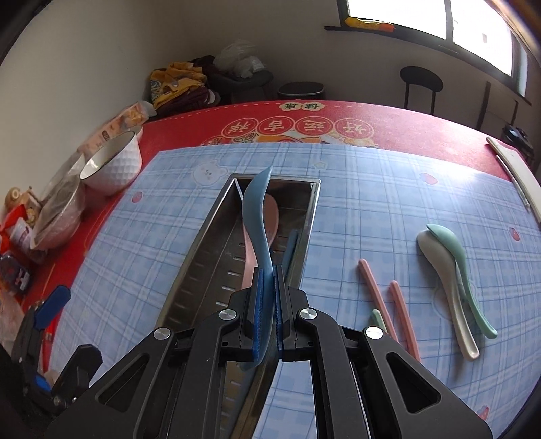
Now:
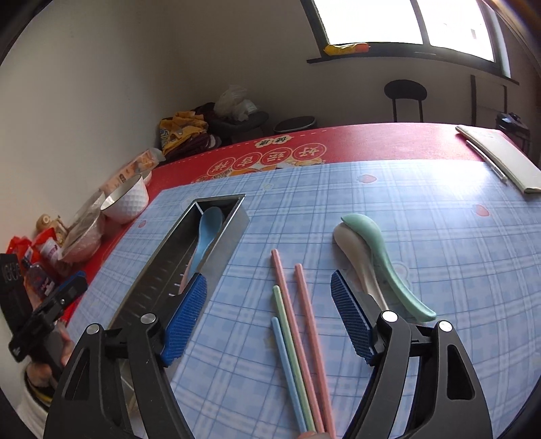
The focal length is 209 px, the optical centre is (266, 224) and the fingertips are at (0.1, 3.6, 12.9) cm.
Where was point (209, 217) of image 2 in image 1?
[268, 207]
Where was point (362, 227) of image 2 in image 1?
[450, 242]
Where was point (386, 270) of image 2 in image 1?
[467, 290]
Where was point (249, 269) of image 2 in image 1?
[332, 284]
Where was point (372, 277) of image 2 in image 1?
[457, 296]
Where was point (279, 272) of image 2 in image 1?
[376, 290]
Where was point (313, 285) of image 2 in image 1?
[409, 305]
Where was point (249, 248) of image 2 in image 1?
[324, 253]
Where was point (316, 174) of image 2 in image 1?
[375, 160]
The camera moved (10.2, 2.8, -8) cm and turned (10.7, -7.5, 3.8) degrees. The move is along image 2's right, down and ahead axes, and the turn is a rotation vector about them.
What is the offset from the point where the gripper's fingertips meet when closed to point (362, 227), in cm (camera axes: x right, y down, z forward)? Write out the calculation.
In image 1: (450, 242)
Lens distortion: too large to triangulate
Depth ~ 18.6 cm
Right of the camera ~ 9.2 cm
Down from the camera ~ 0.3 cm
Offset = (right, down, depth) - fingertips = (9.2, 0.3, 18.6) - (0.1, 3.6, 12.9) = (9.1, -3.3, 5.7) cm
Between the fingers? no
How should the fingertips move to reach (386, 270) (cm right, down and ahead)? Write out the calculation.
In image 1: (467, 290)
Lens distortion: too large to triangulate
Depth ~ 15.9 cm
Right of the camera ~ 10.5 cm
Down from the camera ~ 4.0 cm
Offset = (right, down, depth) - fingertips = (10.5, 4.0, 15.9) - (0.1, 3.6, 12.9) = (10.4, 0.4, 3.0) cm
Between the fingers? no
